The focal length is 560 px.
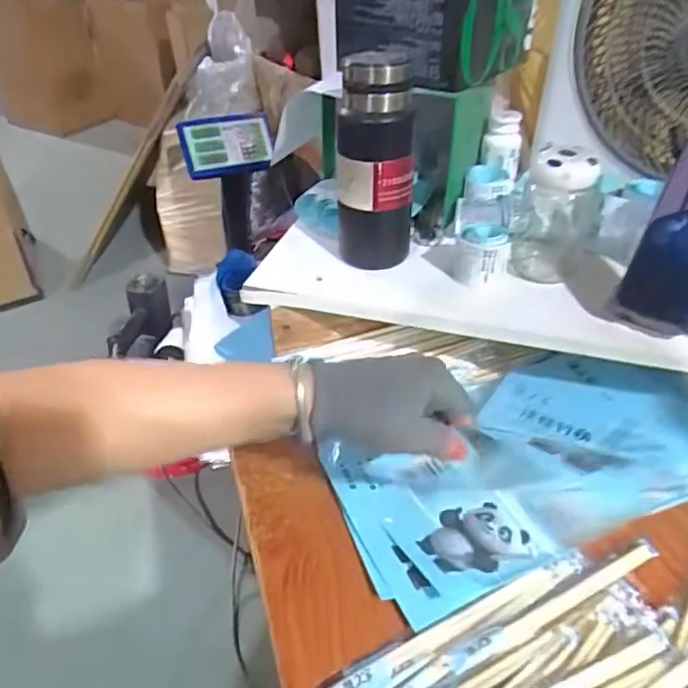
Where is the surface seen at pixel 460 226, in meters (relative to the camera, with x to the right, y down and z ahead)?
(0.128, -0.130, 0.619)

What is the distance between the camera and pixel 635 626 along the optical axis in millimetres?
423

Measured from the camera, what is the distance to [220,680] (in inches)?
35.79

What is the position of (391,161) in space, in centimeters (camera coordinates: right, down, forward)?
(4.7, -17.8, 54.8)

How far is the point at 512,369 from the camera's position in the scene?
65.4 centimetres

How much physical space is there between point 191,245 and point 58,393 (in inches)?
58.23

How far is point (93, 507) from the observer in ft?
3.495

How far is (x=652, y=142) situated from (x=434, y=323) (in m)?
0.377

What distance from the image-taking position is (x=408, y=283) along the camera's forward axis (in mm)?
594

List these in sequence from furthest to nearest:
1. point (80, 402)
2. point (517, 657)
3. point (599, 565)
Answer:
point (599, 565) > point (517, 657) > point (80, 402)

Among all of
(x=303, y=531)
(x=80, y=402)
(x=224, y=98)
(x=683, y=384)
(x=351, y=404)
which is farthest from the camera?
(x=224, y=98)

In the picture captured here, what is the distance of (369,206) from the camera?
0.589 meters

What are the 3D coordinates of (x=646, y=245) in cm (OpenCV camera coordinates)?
(27.7, -9.0, 51.6)

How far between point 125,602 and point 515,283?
2.818 ft

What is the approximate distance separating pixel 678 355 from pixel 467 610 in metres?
0.292

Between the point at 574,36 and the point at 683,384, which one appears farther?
the point at 574,36

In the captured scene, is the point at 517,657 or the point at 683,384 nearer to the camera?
the point at 517,657

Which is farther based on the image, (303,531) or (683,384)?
(683,384)

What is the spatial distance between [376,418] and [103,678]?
2.752 feet

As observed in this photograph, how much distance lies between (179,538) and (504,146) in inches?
34.31

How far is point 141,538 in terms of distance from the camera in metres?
1.050

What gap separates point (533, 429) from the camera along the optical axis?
582mm

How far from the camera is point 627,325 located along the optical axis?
0.545 meters
